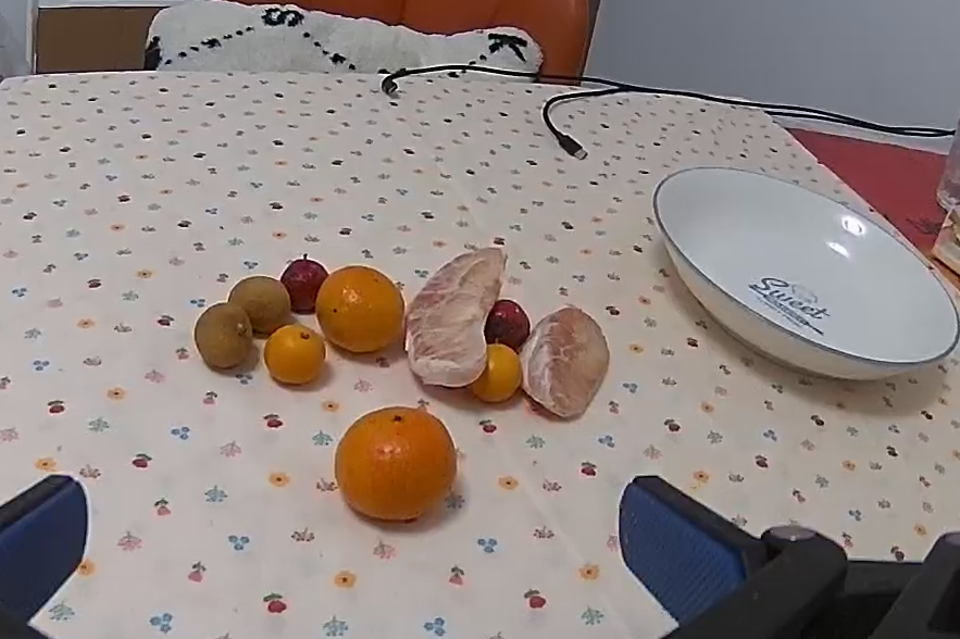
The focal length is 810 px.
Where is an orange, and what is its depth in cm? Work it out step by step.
Location: (393, 455)
Opposite edges: (335, 464), (456, 464)
Apparent span = 456 - 335 = 121 px
True span ~ 4.2 cm
Distance from the camera = focal length * true span / apparent span = 810 * 4.2 / 121 = 28.1 cm
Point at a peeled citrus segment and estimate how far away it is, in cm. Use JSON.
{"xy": [447, 317], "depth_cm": 35.3}
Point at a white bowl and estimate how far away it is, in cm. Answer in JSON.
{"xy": [790, 268], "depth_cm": 46.5}
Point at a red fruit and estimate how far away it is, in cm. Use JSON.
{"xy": [507, 323], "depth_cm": 36.0}
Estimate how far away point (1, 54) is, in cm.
151.1
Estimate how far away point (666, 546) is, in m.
0.118
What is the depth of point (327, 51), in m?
0.923
